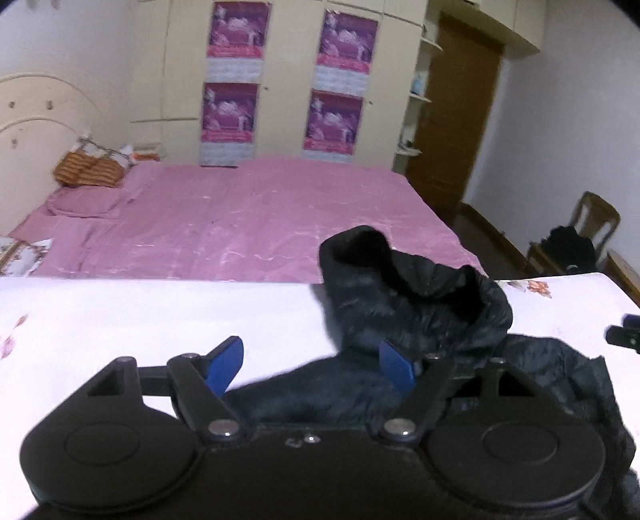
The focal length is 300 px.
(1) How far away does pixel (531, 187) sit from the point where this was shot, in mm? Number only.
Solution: 2096
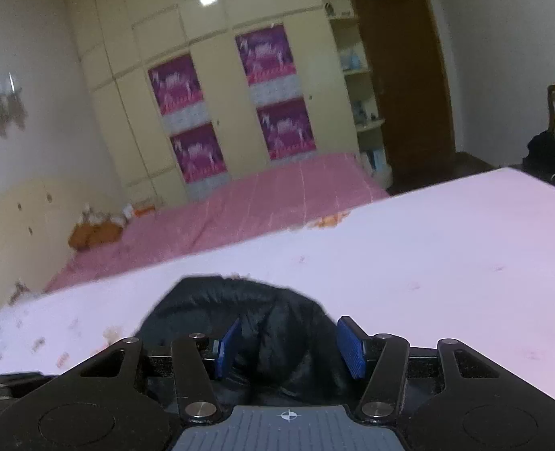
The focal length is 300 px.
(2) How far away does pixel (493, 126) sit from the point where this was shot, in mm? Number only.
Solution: 2075
